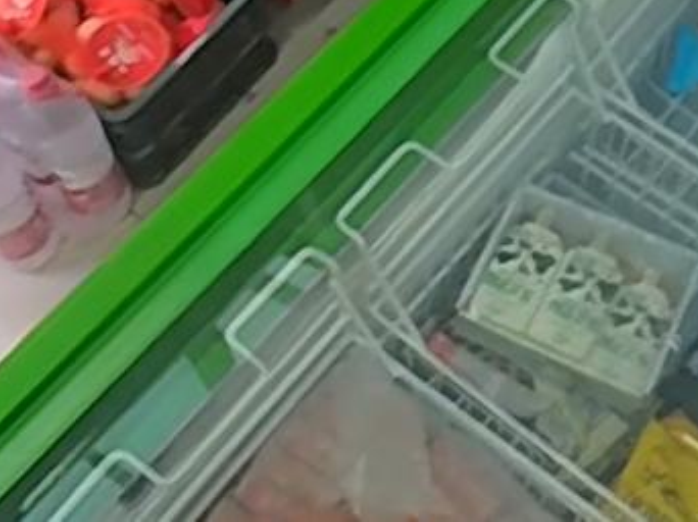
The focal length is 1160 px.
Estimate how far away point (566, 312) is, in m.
0.93
